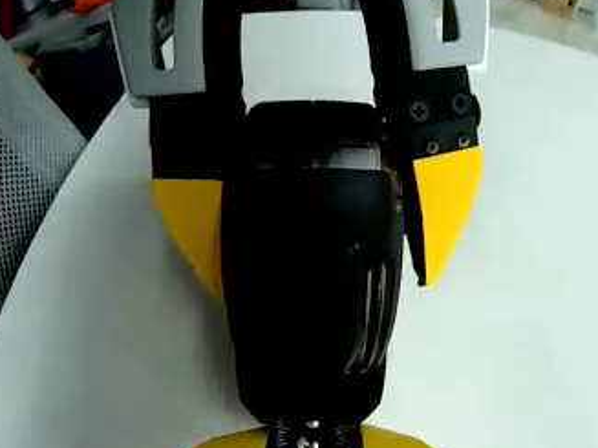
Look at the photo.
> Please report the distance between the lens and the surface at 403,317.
15.5 centimeters
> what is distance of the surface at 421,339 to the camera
14.8 centimeters
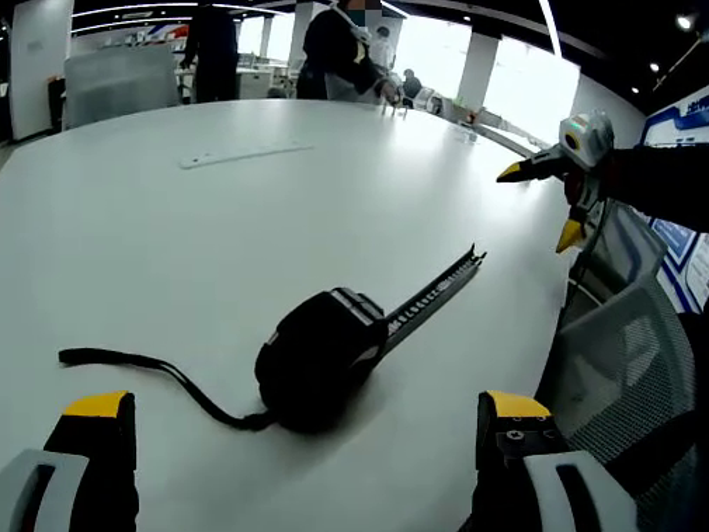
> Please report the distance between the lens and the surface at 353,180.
53.6 centimeters
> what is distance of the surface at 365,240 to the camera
38.3 centimeters
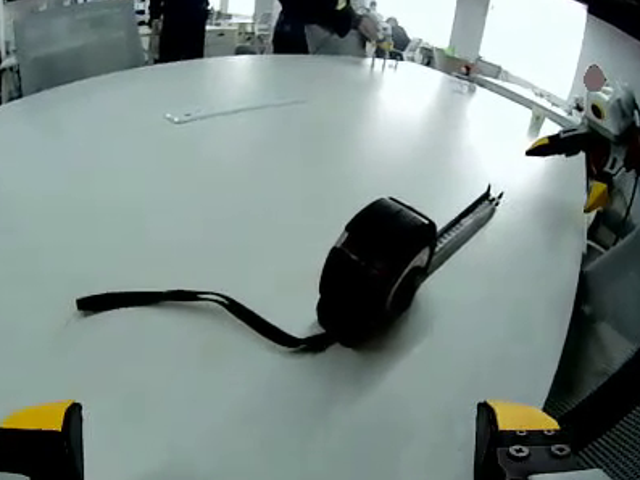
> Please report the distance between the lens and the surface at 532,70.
413.0 centimeters
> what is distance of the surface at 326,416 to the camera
18.1 centimeters
